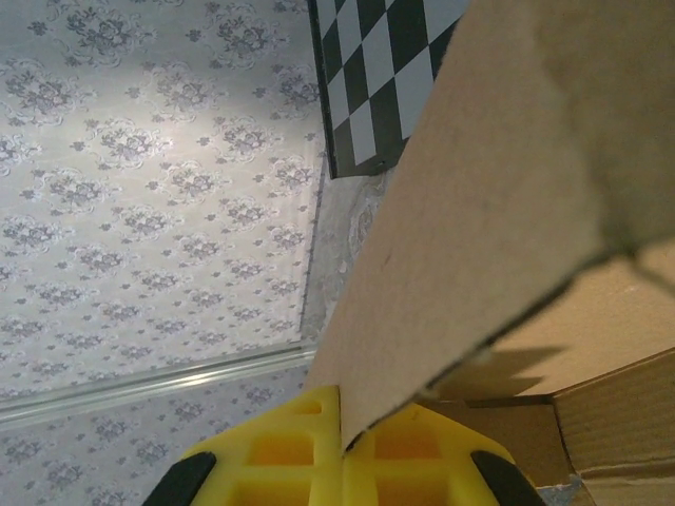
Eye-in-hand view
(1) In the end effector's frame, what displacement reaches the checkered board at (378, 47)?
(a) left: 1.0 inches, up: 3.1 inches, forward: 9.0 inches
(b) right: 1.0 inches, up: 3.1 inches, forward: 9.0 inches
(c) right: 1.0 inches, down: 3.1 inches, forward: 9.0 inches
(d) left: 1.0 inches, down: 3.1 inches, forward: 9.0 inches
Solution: b
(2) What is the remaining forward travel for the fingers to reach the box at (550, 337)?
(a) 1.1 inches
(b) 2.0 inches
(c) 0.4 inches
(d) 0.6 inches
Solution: b
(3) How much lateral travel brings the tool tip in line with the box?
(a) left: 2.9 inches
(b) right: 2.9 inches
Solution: b
